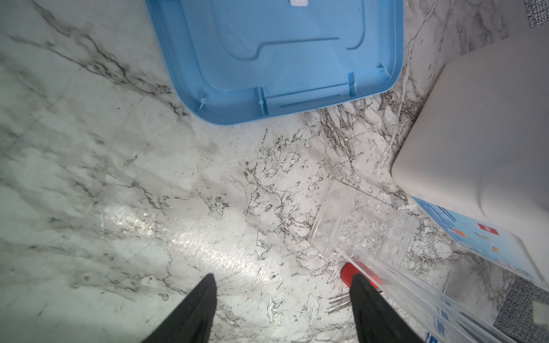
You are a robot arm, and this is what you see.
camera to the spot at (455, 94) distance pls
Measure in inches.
9.1
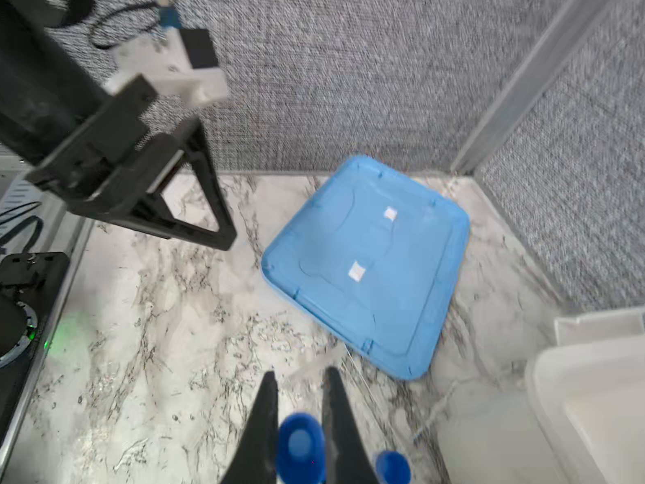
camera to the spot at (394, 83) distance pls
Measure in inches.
19.5
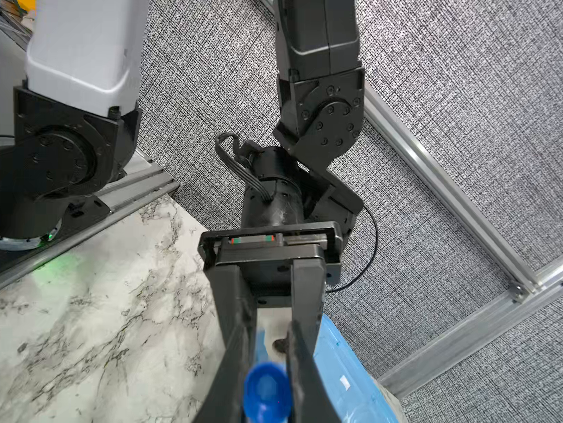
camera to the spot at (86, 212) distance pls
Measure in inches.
10.6
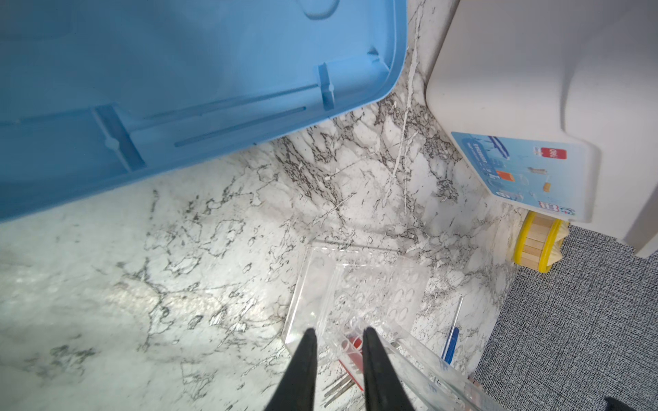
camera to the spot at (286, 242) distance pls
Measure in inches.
6.4
